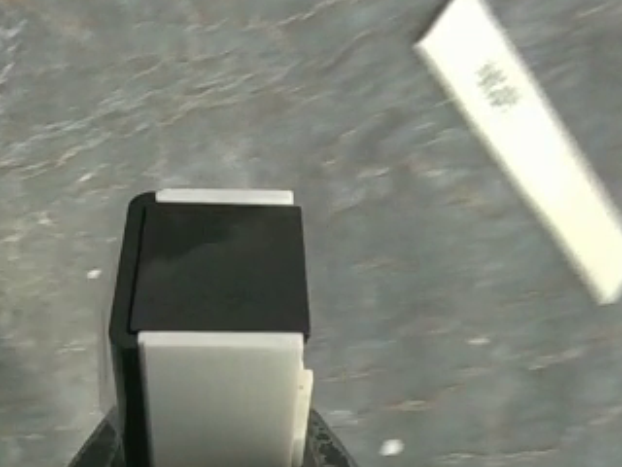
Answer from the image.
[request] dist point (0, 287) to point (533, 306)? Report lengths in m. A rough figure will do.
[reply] They're about 0.21 m apart.
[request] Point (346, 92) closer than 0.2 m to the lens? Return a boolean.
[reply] False
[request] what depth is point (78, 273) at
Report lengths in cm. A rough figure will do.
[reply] About 24 cm from the camera.
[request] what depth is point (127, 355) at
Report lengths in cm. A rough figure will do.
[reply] It's roughly 9 cm from the lens.
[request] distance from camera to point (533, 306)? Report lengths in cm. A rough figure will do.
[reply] Looks like 35 cm.
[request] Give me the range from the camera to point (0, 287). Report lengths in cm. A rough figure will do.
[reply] 22 cm, roughly.
